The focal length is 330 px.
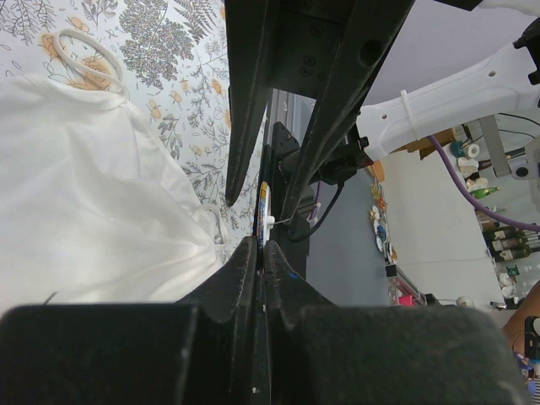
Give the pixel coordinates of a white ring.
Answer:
[84,59]

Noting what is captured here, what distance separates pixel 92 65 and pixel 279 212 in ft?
0.98

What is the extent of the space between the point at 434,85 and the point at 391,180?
2328 millimetres

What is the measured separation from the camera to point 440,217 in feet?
7.49

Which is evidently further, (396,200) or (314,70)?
(396,200)

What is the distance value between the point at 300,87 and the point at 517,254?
2560mm

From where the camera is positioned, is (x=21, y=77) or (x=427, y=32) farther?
(x=427, y=32)

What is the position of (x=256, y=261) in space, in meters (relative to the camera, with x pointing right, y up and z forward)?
(-0.002, -0.019, 0.114)

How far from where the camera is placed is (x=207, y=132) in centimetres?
42.1

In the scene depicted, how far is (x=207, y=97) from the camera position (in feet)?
1.46

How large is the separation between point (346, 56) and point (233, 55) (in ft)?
0.14

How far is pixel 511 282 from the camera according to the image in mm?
2081

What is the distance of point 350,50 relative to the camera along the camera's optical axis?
0.403 ft

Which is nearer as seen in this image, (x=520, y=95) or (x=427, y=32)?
(x=520, y=95)

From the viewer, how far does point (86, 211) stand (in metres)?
0.26

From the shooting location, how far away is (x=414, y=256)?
2280 mm

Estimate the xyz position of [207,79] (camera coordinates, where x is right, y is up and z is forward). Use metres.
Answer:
(-0.077, 0.173, 0.455)

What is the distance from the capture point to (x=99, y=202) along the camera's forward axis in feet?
0.87
